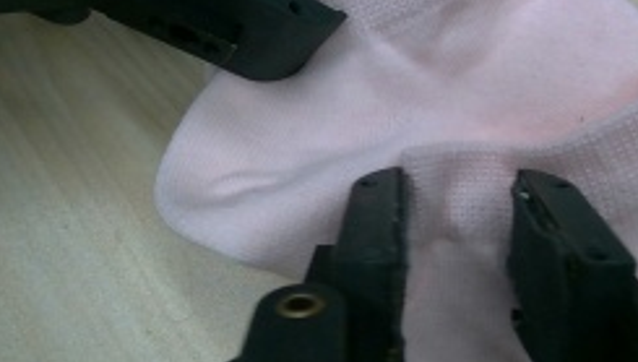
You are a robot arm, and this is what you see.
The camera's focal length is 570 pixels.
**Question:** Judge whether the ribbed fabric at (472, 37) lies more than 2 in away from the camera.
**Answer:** yes

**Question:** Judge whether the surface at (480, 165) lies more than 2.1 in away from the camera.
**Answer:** yes

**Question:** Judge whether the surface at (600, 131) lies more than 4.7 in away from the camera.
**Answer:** no

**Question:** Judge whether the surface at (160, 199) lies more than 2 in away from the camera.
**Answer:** yes

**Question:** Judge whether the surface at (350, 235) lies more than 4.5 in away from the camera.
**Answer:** no

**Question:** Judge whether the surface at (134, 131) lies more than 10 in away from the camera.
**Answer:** no

